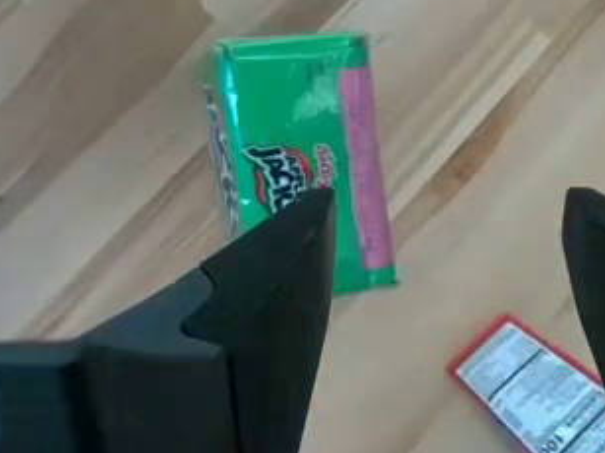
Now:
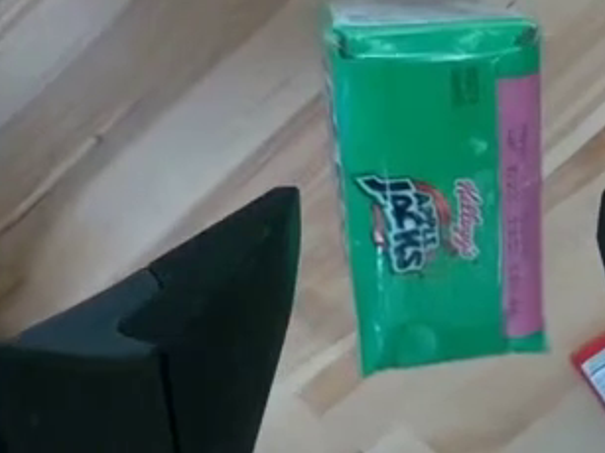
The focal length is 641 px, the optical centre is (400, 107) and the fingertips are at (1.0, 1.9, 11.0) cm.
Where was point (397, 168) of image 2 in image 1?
[271, 138]
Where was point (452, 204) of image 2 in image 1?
[314, 163]
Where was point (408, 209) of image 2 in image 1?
[282, 169]
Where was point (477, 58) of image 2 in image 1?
[324, 55]
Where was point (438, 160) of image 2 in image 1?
[301, 131]
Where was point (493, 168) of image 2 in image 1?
[342, 135]
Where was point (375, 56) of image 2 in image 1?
[250, 58]
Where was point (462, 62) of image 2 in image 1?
[313, 59]
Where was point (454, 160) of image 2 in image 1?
[312, 130]
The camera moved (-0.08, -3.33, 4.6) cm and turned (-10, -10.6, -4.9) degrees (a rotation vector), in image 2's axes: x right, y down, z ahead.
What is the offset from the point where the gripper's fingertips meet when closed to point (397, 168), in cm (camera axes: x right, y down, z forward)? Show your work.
Same point in image 1: (271, 138)
Lens distortion: small
Corrected for the turn = (271, 138) rotated by (10, 10.6, 4.9) degrees = (394, 20)
Parallax in y = 20 − 168 = -148 px
Pixels from centre = 20 − 107 = -87 px
Depth = (focal length × move down − pixels from centre × move ahead) / parallax = (641 × (-3.33) − (-87) × 4.6) / (-148) = (-2134.53 − (-400.2)) / (-148) = -1734.33 / (-148) = 11.7 cm
Right of the camera = (x − centre x) × depth / focal length = (397 − 400) × 11.7 / 641 = -0.1 cm
Down from the camera = (y − centre y) × depth / focal length = (168 − 107) × 11.7 / 641 = 1.1 cm
Offset = (right, down, depth) − fingertips = (-0.1, 1.1, 11.7) − (1.0, 1.9, 11.0) = (-1.1, -0.8, 0.7) cm
Between the fingers? maybe
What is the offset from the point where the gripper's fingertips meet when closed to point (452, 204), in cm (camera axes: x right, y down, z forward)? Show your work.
Same point in image 1: (314, 163)
Lens distortion: small
Corrected for the turn = (314, 163) rotated by (10, 10.6, 4.9) degrees = (434, 48)
Parallax in y = 48 − 204 = -156 px
Pixels from centre = 48 − 107 = -59 px
Depth = (focal length × move down − pixels from centre × move ahead) / parallax = (641 × (-3.33) − (-59) × 4.6) / (-156) = (-2134.53 − (-271.4)) / (-156) = -1863.13 / (-156) = 11.9 cm
Right of the camera = (x − centre x) × depth / focal length = (452 − 400) × 11.9 / 641 = 1.0 cm
Down from the camera = (y − centre y) × depth / focal length = (204 − 107) × 11.9 / 641 = 1.8 cm
Offset = (right, down, depth) − fingertips = (1.0, 1.8, 11.9) − (1.0, 1.9, 11.0) = (0.0, -0.1, 0.9) cm
Between the fingers? maybe
